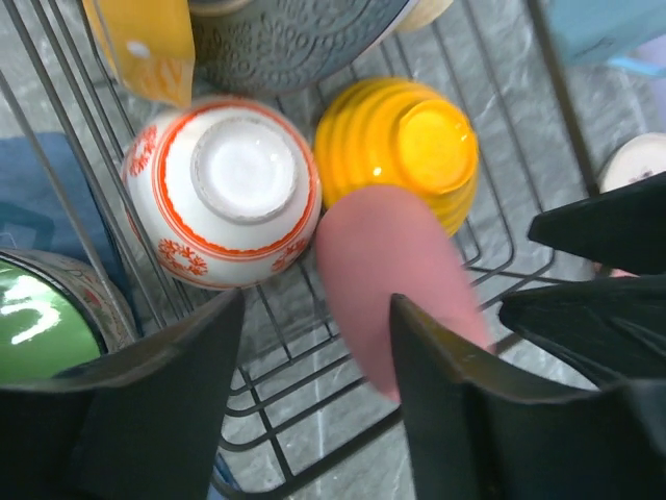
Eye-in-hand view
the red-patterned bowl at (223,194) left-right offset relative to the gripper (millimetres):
44 to the left
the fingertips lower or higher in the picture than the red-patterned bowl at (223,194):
lower
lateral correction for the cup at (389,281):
right
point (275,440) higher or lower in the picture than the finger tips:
lower
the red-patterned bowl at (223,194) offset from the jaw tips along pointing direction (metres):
0.056
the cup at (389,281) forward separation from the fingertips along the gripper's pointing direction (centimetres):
2.3
